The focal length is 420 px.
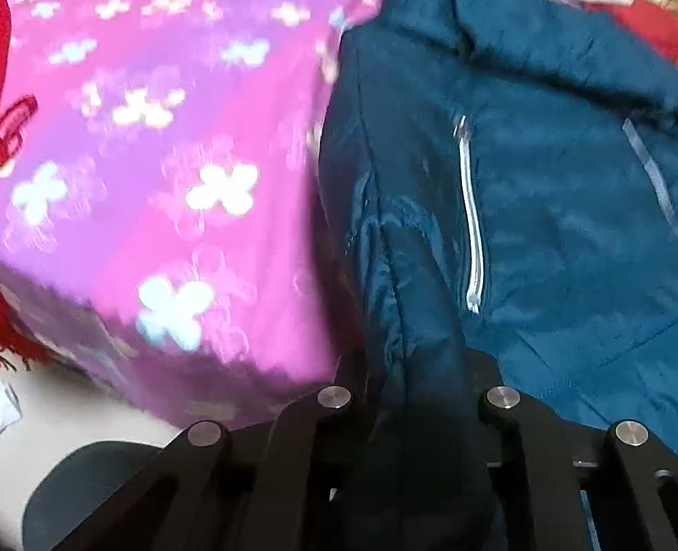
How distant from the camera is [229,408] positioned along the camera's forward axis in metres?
0.197

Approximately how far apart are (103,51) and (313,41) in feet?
0.579

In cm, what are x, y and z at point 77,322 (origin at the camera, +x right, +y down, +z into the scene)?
(-13.4, 2.8, 18.2)

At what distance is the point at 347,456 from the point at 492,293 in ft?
0.402

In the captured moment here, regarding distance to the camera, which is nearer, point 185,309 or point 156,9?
point 185,309

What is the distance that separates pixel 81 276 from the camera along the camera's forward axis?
0.170 m

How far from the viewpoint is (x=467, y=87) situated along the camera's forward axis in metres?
0.264

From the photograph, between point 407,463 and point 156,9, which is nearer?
point 407,463

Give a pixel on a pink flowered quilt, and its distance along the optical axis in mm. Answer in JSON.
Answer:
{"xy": [160, 79], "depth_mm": 250}

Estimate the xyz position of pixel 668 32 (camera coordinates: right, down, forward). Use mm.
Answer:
(721, -531, 598)

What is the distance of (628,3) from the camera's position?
58.6cm

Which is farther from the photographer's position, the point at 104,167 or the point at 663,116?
the point at 663,116

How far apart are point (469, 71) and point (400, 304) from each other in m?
0.249

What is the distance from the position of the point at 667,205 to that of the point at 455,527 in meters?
0.286

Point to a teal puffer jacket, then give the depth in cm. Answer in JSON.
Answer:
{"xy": [589, 193], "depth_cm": 22.3}

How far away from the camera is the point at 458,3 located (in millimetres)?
295

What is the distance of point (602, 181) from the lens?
233mm

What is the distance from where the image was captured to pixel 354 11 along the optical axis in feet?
1.153

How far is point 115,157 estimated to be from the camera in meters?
0.208
